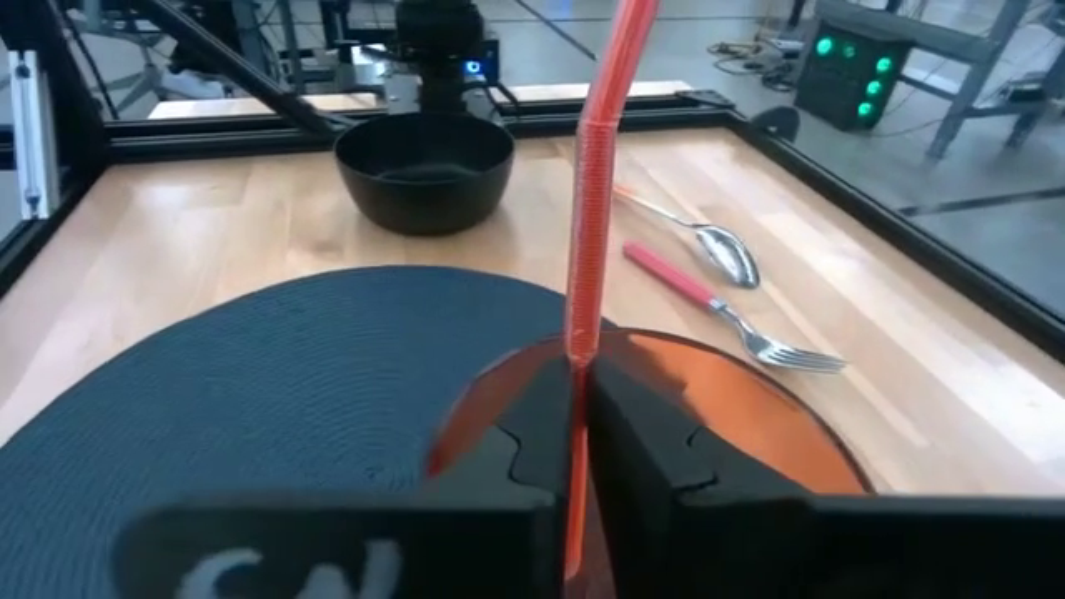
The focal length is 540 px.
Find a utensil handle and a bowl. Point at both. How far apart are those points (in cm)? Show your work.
Utensil handle: at (638, 252), depth ≈ 47.4 cm
Bowl: at (423, 160), depth ≈ 58.8 cm
Difference in the image plane ≈ 23.8 cm
Depth difference = 58.8 - 47.4 = 11.4 cm
Straight-line distance = √(difference in the image plane² + depth difference²) = √(23.8² + 11.4²) = 26.4 cm
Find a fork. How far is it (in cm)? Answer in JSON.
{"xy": [767, 350], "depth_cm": 37.5}
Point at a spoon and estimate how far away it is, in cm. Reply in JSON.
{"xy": [729, 257], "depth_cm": 46.2}
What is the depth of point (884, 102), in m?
3.497
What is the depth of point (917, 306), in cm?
42.8
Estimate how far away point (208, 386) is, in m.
0.327
